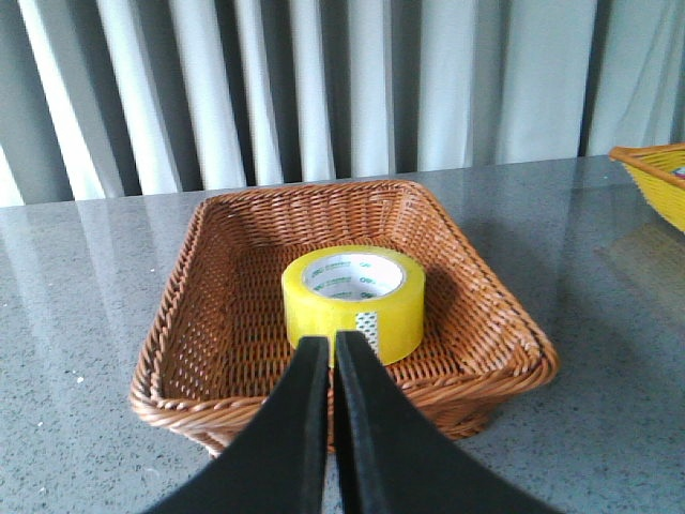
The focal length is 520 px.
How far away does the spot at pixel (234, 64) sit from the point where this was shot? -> Approx. 74.9cm
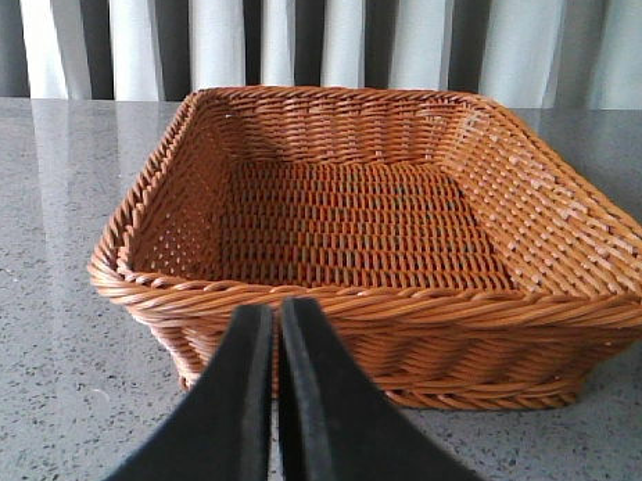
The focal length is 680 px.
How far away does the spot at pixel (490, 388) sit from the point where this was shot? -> Approx. 29.8cm
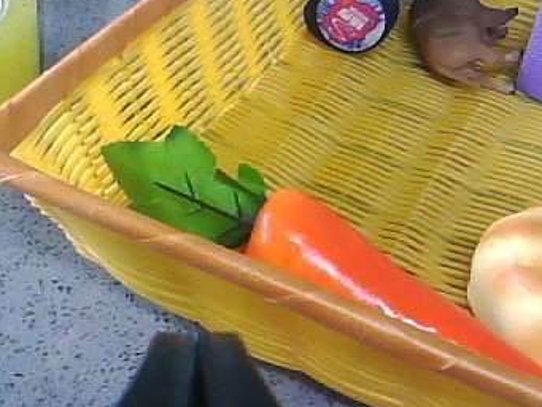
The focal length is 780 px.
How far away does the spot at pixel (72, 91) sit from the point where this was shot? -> Approx. 29.5cm
